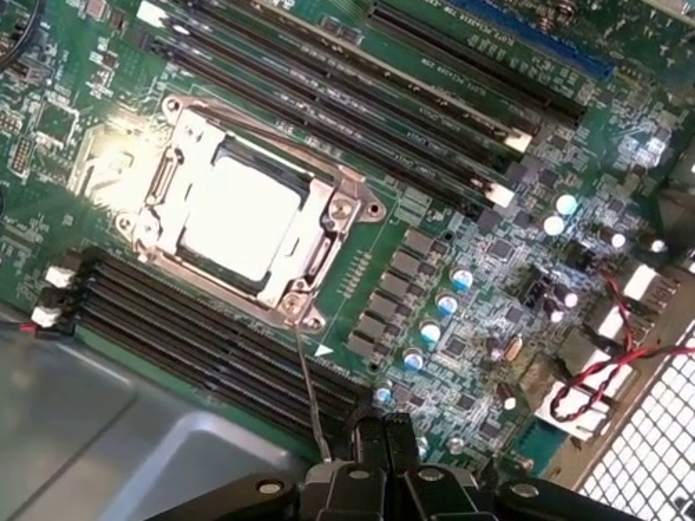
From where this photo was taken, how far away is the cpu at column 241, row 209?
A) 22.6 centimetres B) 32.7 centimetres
A
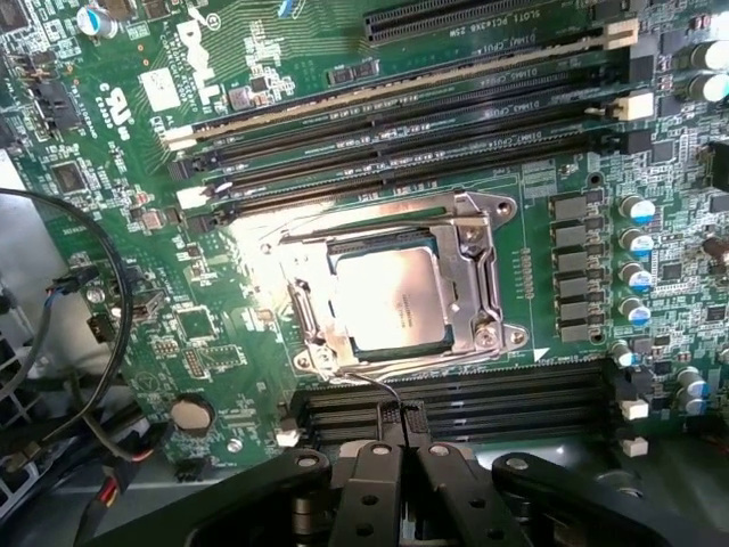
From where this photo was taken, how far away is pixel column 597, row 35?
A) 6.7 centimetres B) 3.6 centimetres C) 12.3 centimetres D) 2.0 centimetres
C
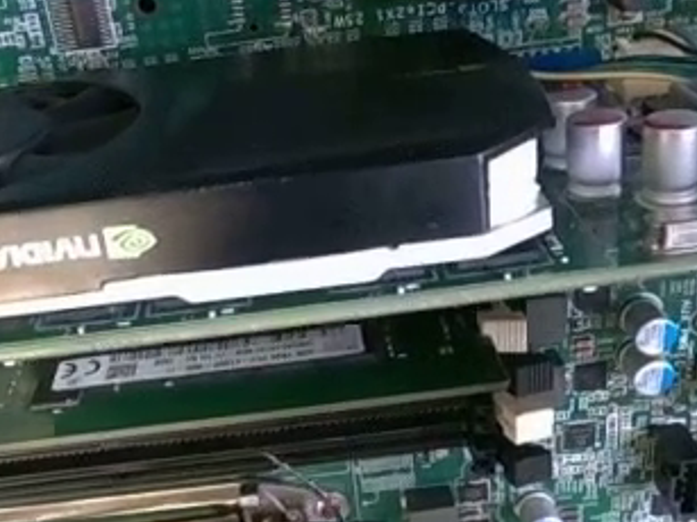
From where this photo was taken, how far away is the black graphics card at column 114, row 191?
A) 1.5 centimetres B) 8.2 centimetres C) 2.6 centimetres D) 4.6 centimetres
B
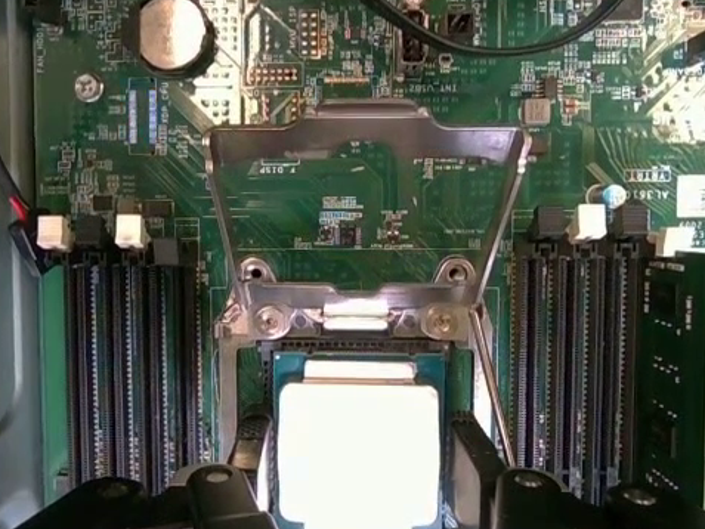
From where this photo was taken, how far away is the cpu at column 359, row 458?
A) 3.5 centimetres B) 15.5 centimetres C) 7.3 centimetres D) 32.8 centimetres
B
